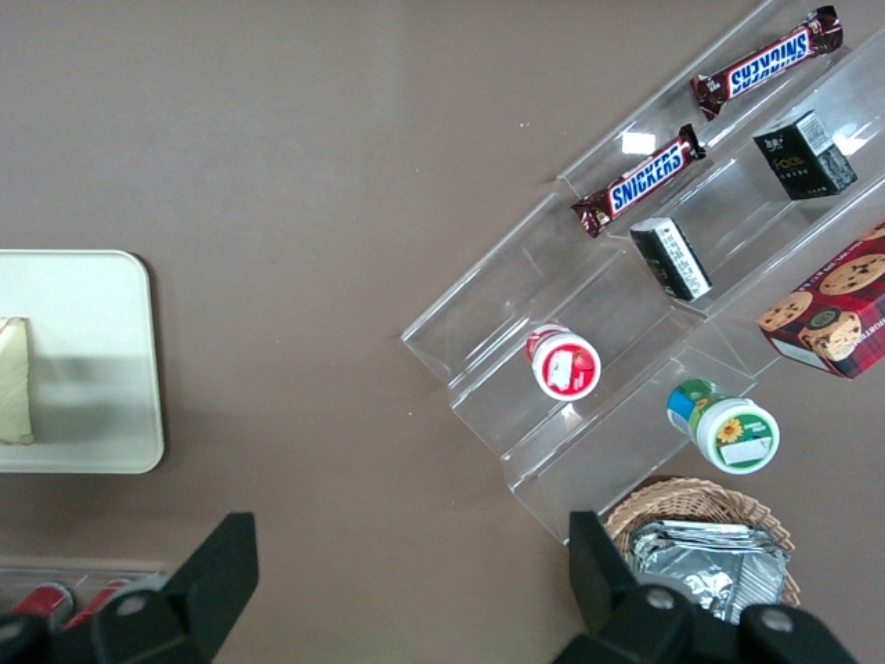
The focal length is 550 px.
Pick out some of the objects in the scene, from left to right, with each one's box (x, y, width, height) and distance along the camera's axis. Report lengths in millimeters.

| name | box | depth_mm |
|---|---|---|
| clear plastic tray | [402, 0, 483, 540] | 531 |
| red and white container | [527, 324, 75, 77] | 410 |
| chocolate bar | [572, 124, 133, 114] | 514 |
| wicker basket | [606, 479, 193, 128] | 610 |

